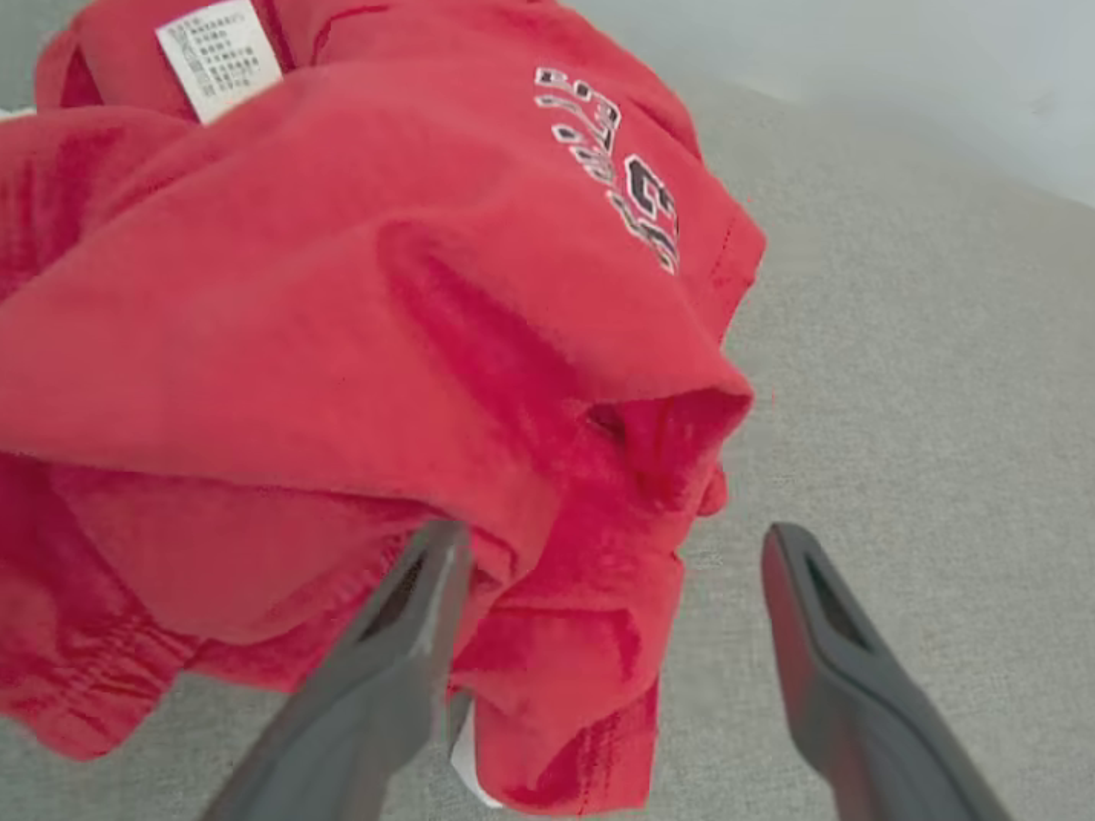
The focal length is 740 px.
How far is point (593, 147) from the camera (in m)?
0.15
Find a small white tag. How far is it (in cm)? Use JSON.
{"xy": [219, 54], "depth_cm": 14.7}
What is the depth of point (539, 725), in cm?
15.4
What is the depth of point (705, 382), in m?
0.12
